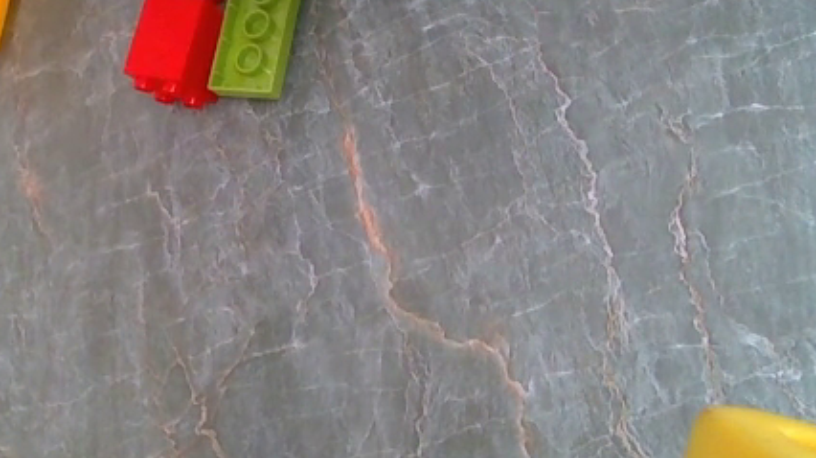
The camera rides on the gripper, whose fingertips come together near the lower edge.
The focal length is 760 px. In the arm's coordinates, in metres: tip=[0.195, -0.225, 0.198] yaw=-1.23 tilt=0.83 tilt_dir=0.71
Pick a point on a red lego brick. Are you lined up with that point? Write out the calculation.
Red lego brick: at (175, 43)
Going straight down, the gripper lands at: (517, 411)
Gap right in the picture ~ -0.124 m
Gap up in the picture ~ 0.151 m
Picture right, in the arm's axes = (cos(yaw), sin(yaw)) = (cos(-1.23), sin(-1.23)) = (0.334, -0.942)
Picture up, in the arm's axes = (-sin(yaw), cos(yaw)) = (0.942, 0.334)
Move = gap right * picture right + gap up * picture up = -0.124 * (0.334, -0.942) + 0.151 * (0.942, 0.334) = (0.101, 0.167) m
New position = tip + move = (0.195, -0.225) + (0.101, 0.167) = (0.296, -0.058) m
Length of the move = sqrt(0.101**2 + 0.167**2) = 0.195 m
Lined up (within 0.02 m)? 0.195 >= 0.02, so no
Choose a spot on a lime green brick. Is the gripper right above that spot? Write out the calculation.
Lime green brick: at (259, 20)
Going straight down, the gripper lands at: (517, 411)
Gap right in the picture ~ -0.093 m
Gap up in the picture ~ 0.165 m
Picture right, in the arm's axes = (cos(yaw), sin(yaw)) = (cos(-1.23), sin(-1.23)) = (0.334, -0.942)
Picture up, in the arm's axes = (-sin(yaw), cos(yaw)) = (0.942, 0.334)
Move = gap right * picture right + gap up * picture up = -0.093 * (0.334, -0.942) + 0.165 * (0.942, 0.334) = (0.124, 0.143) m
New position = tip + move = (0.195, -0.225) + (0.124, 0.143) = (0.319, -0.082) m
Length of the move = sqrt(0.124**2 + 0.143**2) = 0.189 m
Lined up (within 0.02 m)? 0.189 >= 0.02, so no
